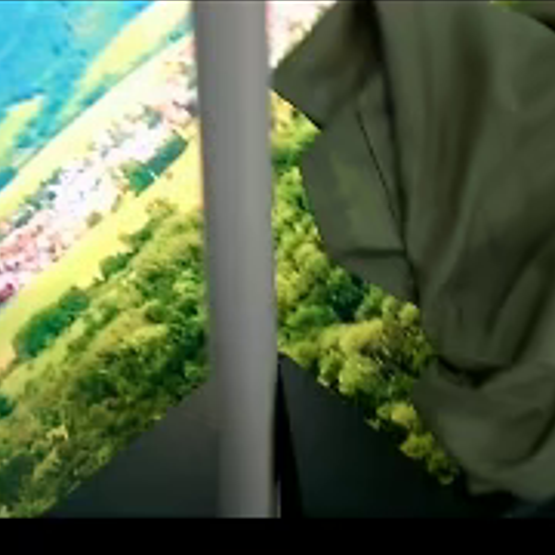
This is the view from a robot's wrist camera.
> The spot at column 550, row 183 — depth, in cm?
41.3
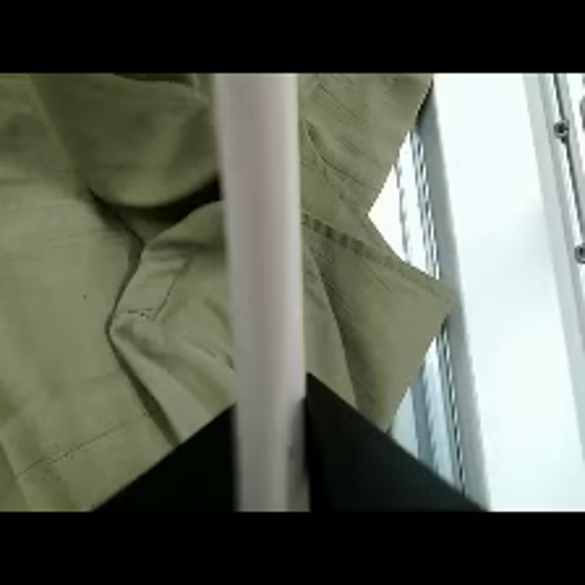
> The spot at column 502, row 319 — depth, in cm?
30.5
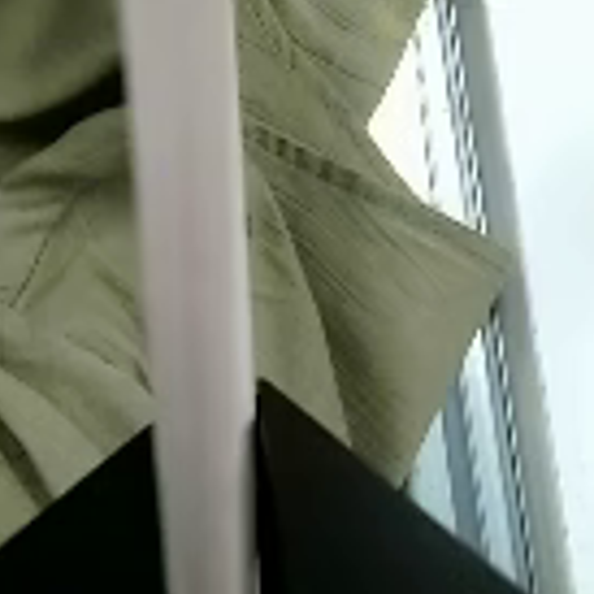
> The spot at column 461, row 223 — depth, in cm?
29.4
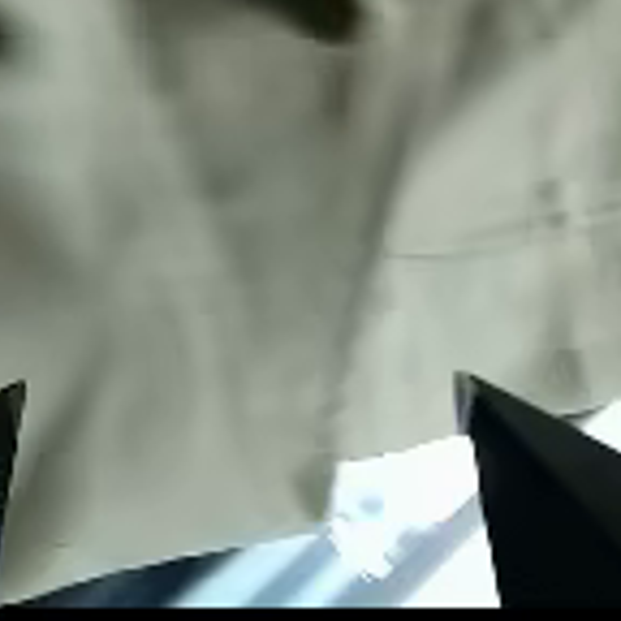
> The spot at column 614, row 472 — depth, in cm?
9.7
